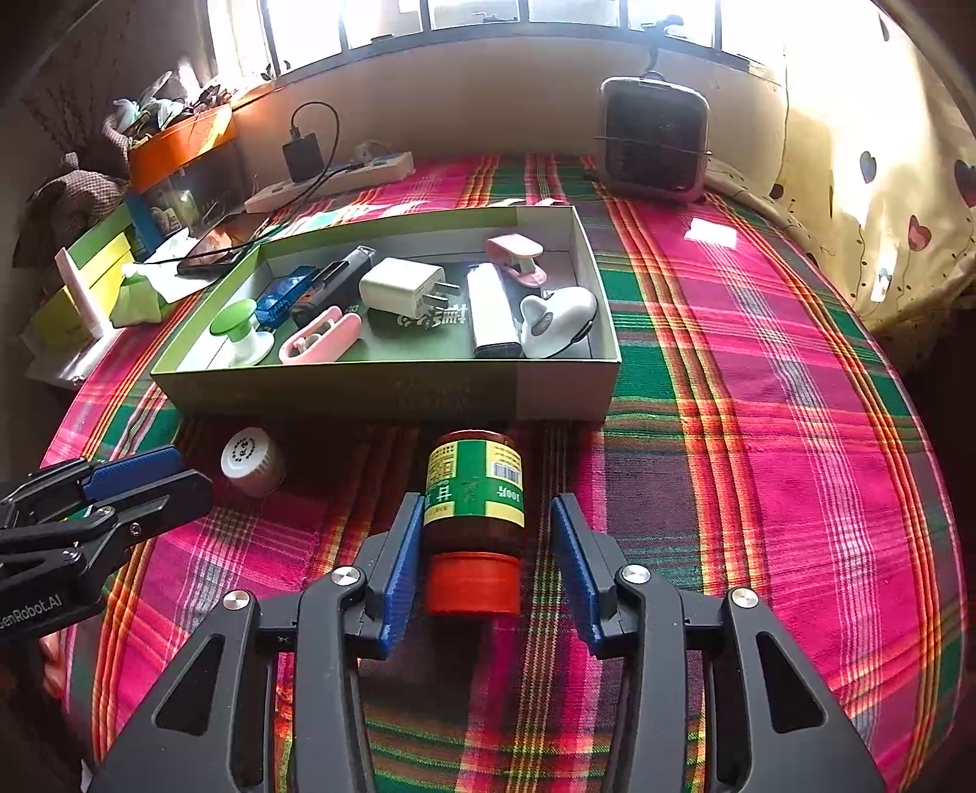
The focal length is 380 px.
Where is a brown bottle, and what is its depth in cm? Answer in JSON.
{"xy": [473, 540], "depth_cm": 9.6}
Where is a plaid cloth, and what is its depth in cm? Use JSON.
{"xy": [760, 450], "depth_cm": 13.6}
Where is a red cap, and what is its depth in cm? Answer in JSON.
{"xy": [465, 582], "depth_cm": 9.0}
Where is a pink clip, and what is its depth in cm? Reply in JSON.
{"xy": [337, 331], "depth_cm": 18.2}
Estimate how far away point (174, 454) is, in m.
0.135
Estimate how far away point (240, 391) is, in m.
0.154
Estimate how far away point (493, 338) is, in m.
0.174
